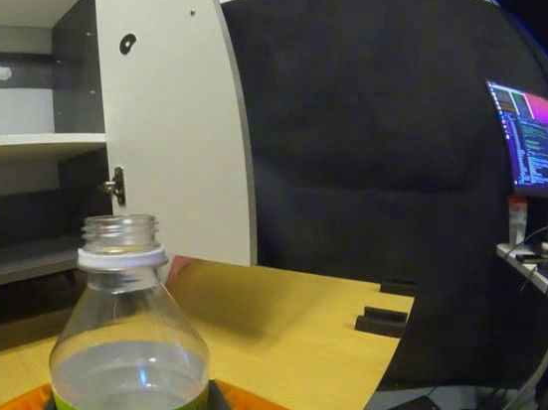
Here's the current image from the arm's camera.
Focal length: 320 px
Operator: What's the distance to the spot at (103, 397) from the camera position?
A: 4.3 cm B: 7.3 cm
Robot: B
Operator: What is the depth value of the spot at (162, 235)?
A: 23.5 cm B: 38.9 cm
Robot: B
Operator: Say how much deeper the spot at (337, 72) sits than the spot at (287, 340).
A: 124.8 cm B: 88.7 cm
Robot: B
Operator: Is the spot at (279, 83) less than 60 cm from the camera?
A: Yes B: No
Robot: B
Operator: Check: the spot at (328, 163) nearer than 70 cm to camera?
A: No B: Yes
Robot: A
